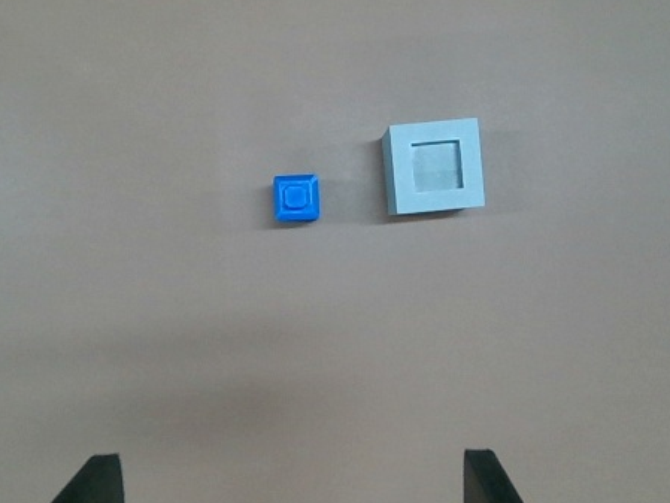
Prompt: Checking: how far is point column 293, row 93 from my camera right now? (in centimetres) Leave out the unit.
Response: 65.6

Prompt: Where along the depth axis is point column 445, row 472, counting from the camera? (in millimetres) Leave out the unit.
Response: 674

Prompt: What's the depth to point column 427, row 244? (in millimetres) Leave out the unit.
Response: 666

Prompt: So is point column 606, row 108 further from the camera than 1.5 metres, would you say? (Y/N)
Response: N.

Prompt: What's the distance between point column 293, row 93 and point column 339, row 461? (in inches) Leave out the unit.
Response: 16.9

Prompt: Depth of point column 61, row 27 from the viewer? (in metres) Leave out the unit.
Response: 0.646

